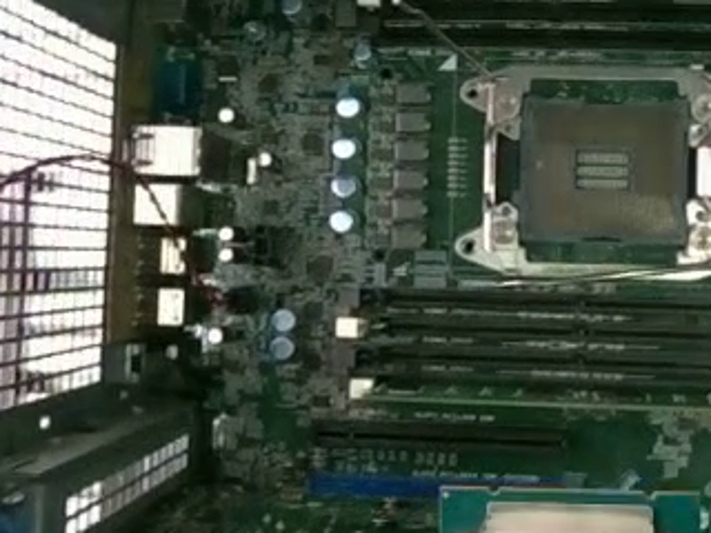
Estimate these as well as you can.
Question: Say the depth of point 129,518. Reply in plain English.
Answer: Looks like 275 millimetres.

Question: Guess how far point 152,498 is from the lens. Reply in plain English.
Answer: 289 millimetres or so.

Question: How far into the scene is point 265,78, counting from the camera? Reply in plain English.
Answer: Depth: 324 millimetres.

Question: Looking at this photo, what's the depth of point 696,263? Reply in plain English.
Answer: That's 294 millimetres.

